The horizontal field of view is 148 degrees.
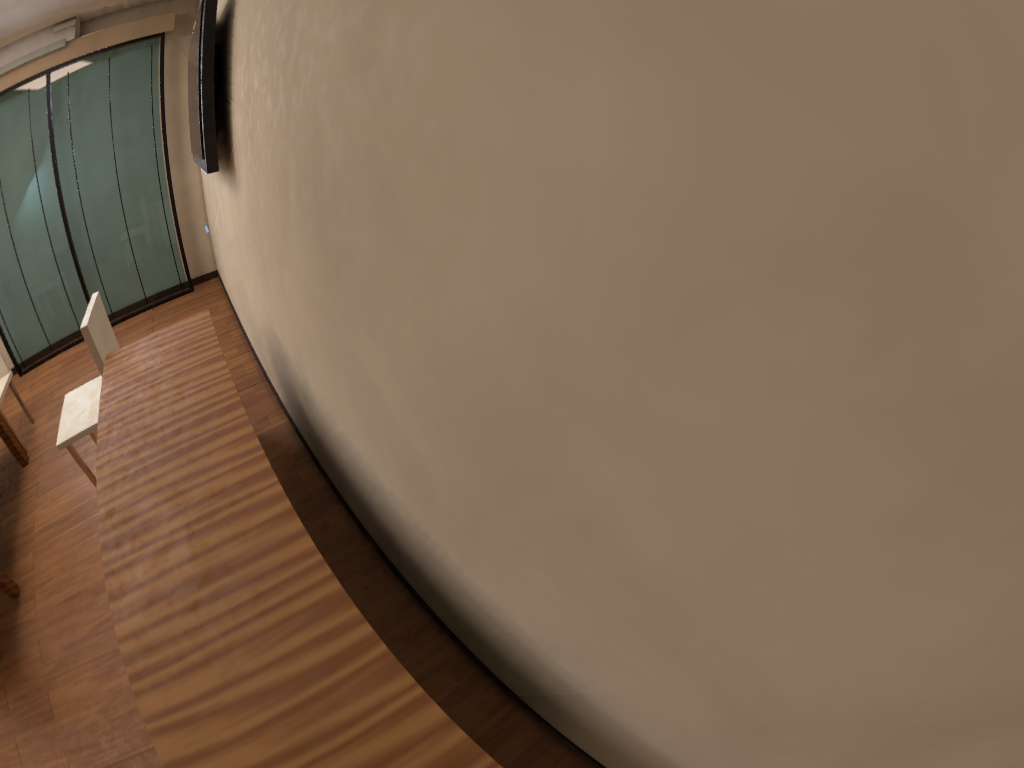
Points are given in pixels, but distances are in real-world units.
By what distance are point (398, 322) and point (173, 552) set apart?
29.90 inches

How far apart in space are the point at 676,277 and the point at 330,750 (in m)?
0.795

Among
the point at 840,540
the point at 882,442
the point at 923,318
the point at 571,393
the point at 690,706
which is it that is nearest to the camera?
the point at 923,318

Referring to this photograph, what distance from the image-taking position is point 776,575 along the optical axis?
0.243m

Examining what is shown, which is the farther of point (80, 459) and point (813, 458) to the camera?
point (80, 459)

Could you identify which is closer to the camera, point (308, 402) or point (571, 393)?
point (571, 393)

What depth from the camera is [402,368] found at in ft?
1.863

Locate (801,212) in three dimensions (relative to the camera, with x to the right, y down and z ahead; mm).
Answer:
(153, -90, 157)

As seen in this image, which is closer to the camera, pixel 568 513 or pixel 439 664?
pixel 568 513

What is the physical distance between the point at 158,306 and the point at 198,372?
3.029m

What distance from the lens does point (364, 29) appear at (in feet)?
1.079

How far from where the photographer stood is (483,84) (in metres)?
0.264

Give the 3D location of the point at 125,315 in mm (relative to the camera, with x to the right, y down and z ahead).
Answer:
(-3876, -687, 2600)

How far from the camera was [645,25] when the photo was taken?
0.161 metres

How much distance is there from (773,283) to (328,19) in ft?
2.198

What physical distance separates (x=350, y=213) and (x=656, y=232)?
0.461m

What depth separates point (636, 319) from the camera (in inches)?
10.40

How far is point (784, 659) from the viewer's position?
254 millimetres

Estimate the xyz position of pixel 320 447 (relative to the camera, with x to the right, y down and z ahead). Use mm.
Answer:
(-771, 256, 1462)

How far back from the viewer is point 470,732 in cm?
95.4

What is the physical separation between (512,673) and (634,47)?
1.253m

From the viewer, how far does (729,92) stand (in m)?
0.153

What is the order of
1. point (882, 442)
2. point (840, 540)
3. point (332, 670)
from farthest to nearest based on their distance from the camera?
point (332, 670) → point (840, 540) → point (882, 442)
